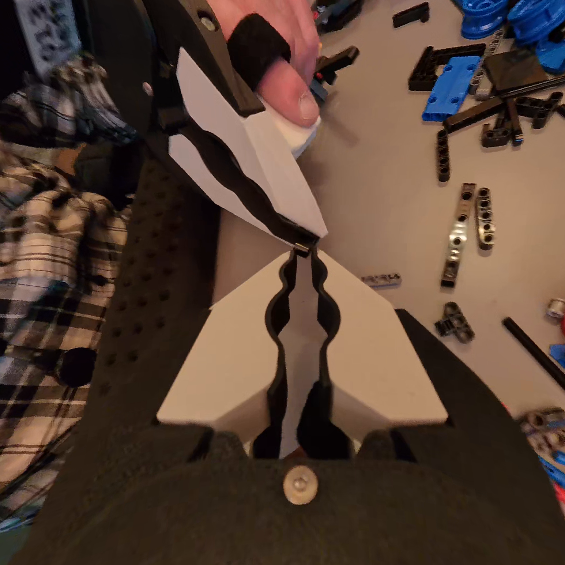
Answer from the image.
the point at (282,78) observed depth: 5.5 inches.
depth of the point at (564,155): 6.5 inches.
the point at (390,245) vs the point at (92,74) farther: The point at (92,74).
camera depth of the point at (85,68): 13.2 inches.
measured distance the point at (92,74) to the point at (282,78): 12.5 inches.
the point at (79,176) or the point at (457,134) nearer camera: The point at (457,134).
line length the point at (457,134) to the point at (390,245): 3.8 inches.
